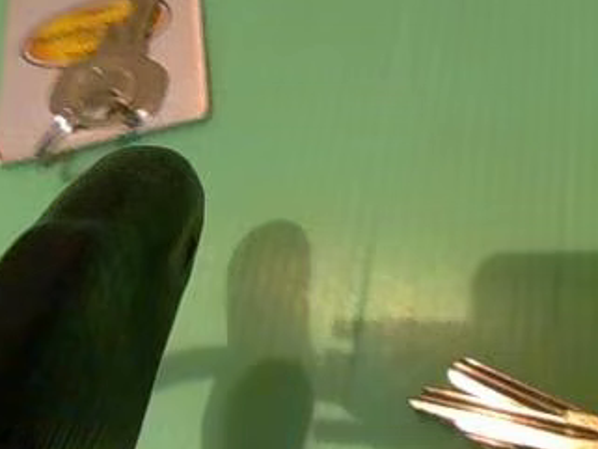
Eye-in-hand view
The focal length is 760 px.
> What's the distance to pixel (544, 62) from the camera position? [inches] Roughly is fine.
6 in.
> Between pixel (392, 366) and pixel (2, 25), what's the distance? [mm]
126 mm.
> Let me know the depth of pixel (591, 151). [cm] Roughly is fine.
14 cm.
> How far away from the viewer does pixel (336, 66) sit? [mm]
158 mm.
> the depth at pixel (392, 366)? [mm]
130 mm.
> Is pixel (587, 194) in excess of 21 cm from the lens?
No.
